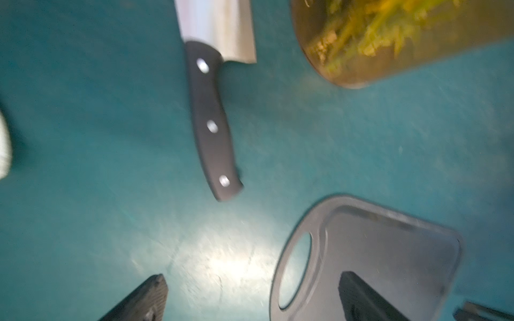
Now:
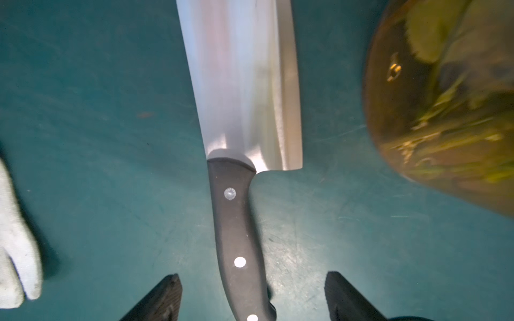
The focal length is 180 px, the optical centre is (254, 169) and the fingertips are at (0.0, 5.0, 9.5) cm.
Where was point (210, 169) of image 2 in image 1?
[186, 49]
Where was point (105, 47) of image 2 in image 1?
out of view
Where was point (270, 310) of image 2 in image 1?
[239, 182]
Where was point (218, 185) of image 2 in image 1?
[192, 57]
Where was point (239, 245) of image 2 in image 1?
[210, 111]
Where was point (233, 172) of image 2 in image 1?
[204, 49]
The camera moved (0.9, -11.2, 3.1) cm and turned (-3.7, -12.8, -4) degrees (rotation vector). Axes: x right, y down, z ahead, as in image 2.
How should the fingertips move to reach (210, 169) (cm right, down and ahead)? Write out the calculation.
Match in image 1: (186, 49)
Lens distortion: small
Corrected for the turn = (186, 49) rotated by (3.7, 12.8, 4) degrees = (236, 35)
Disparity in y = 35 − 169 = -134 px
Pixels from centre = 35 − 169 = -134 px
Depth = (focal length × move down − pixels from centre × move ahead) / disparity = (180 × (-11.2) − (-134) × 3.1) / (-134) = (-2016 − (-415.4)) / (-134) = -1600.6 / (-134) = 11.9 cm
Right of the camera = (x − centre x) × depth / focal length = (210 − 254) × 11.9 / 180 = -2.9 cm
Down from the camera = (y − centre y) × depth / focal length = (169 − 169) × 11.9 / 180 = 0.0 cm
Offset = (right, down, depth) − fingertips = (-2.9, 0.0, 11.9) − (0.0, 5.0, 9.5) = (-2.9, -5.0, 2.4) cm
Between the fingers? no
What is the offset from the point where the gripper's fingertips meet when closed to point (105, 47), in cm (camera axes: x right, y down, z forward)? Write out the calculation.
Match in image 1: out of view, so can't triangulate
Depth ≈ 11.8 cm
Right of the camera ≈ -9.8 cm
Down from the camera ≈ -7.5 cm
Offset = (right, down, depth) − fingertips = (-9.8, -7.5, 11.8) − (0.0, 5.0, 9.5) = (-9.8, -12.5, 2.3) cm
Between the fingers? no
